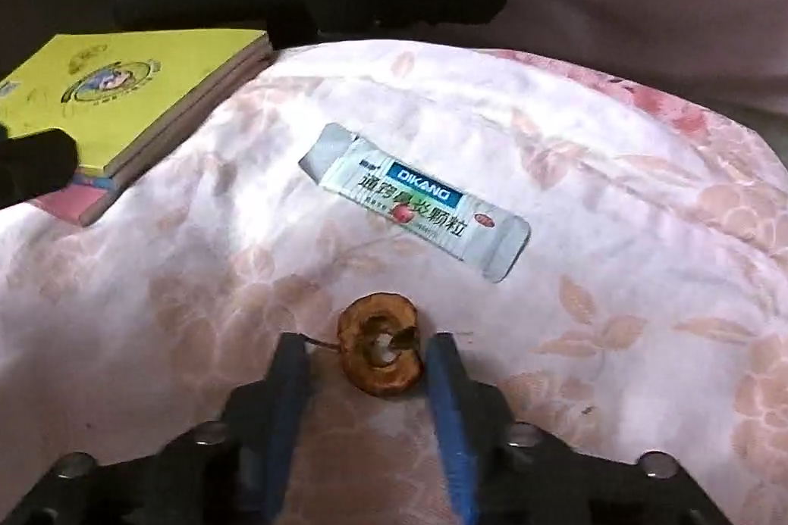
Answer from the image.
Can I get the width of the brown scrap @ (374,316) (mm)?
approximately 20 mm
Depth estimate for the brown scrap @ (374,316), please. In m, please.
approximately 0.123 m
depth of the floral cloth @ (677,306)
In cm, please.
approximately 12.2 cm
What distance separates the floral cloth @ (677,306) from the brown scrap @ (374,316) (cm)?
approximately 9.7 cm
